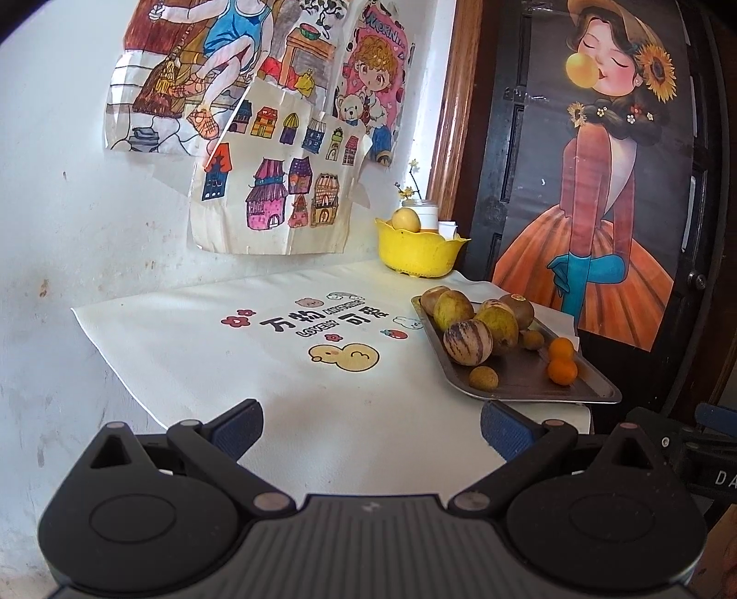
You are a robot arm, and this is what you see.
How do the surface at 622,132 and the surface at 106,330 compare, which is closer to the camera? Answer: The surface at 106,330.
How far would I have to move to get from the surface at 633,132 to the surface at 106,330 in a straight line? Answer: 1.281 metres.
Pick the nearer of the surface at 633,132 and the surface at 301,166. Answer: The surface at 301,166.
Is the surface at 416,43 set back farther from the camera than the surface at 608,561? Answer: Yes.
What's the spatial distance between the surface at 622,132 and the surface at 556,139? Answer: 0.236 metres.
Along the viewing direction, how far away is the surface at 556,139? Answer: 0.813 metres.
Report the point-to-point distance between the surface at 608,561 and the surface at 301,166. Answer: 0.583 metres.
